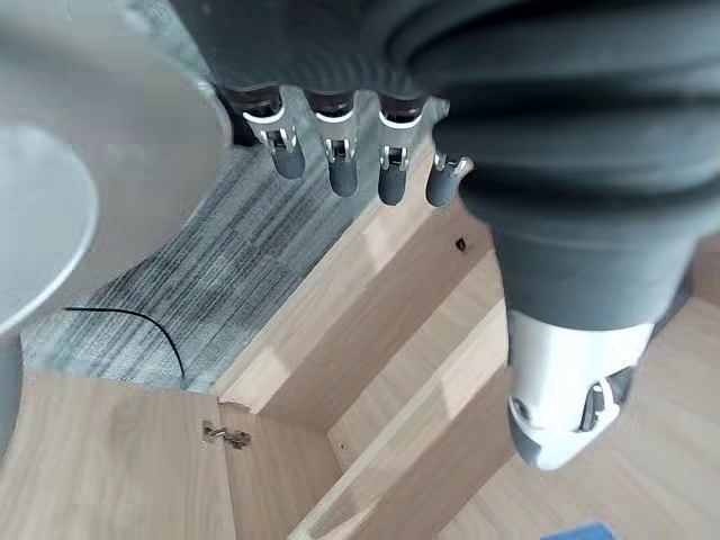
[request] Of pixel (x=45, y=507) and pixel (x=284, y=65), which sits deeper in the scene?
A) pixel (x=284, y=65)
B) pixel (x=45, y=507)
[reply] B) pixel (x=45, y=507)
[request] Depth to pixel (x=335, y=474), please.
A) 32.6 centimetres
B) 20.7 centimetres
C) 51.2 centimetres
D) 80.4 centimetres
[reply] D) 80.4 centimetres
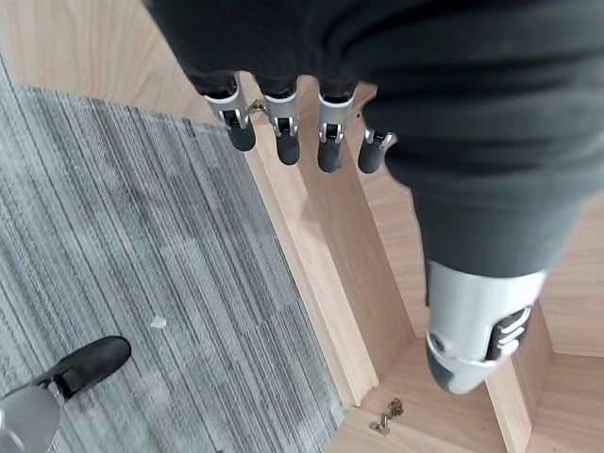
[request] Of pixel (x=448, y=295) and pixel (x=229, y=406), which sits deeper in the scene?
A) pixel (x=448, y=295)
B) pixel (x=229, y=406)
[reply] B) pixel (x=229, y=406)
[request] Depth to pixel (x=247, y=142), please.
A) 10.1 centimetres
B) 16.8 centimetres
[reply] B) 16.8 centimetres
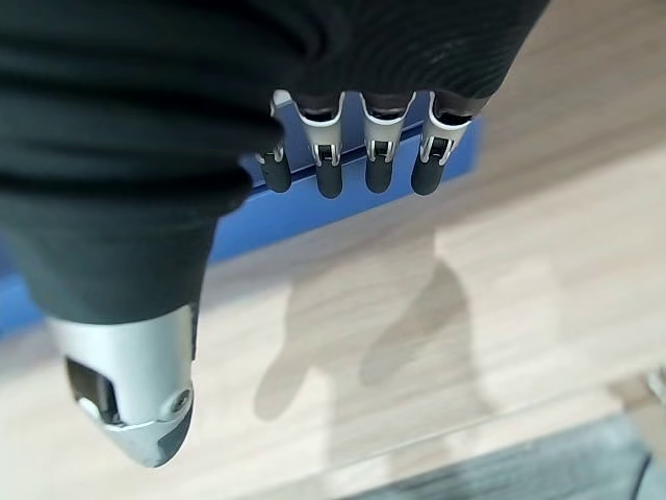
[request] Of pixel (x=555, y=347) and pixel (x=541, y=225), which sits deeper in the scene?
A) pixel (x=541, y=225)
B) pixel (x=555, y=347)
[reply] A) pixel (x=541, y=225)
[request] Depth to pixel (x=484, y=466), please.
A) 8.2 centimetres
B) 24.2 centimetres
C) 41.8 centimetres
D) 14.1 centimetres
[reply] D) 14.1 centimetres
